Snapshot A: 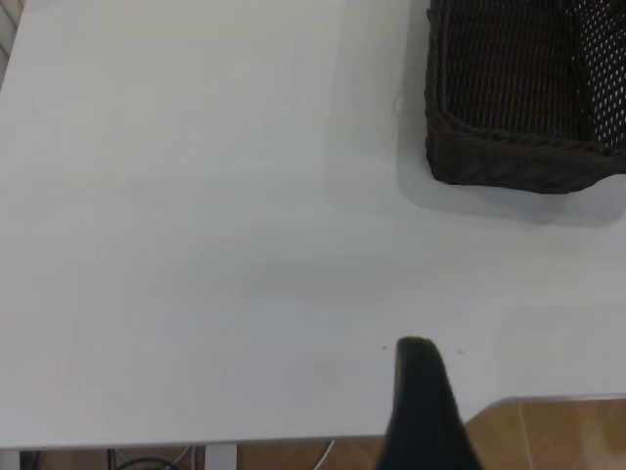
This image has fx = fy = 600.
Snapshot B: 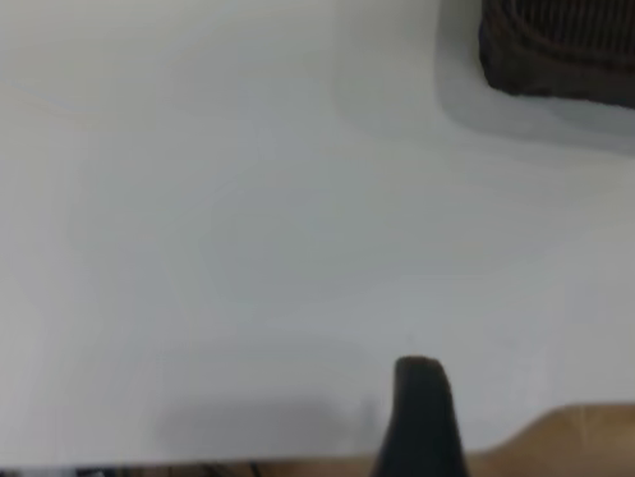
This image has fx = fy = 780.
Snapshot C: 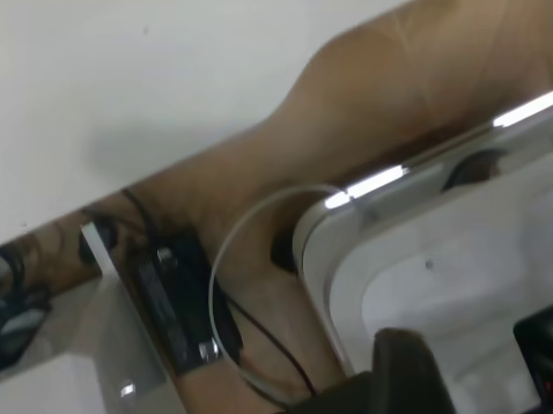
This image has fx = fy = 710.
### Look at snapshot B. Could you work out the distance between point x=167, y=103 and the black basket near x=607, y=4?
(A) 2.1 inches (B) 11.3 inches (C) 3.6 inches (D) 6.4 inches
(B) 11.3 inches

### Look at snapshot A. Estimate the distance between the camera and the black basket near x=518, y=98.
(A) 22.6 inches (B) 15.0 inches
(A) 22.6 inches

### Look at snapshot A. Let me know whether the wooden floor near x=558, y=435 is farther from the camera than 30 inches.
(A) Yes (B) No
(A) Yes

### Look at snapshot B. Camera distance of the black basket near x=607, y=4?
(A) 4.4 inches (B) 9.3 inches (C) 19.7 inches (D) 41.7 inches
(C) 19.7 inches

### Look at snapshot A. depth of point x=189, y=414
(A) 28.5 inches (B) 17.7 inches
(B) 17.7 inches

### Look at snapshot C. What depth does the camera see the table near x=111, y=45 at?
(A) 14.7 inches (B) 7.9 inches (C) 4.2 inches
(A) 14.7 inches

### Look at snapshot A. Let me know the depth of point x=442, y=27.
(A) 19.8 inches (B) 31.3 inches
(A) 19.8 inches

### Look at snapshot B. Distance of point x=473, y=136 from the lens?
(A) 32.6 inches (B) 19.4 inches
(B) 19.4 inches

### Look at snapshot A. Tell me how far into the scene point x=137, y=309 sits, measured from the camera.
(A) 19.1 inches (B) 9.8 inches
(A) 19.1 inches

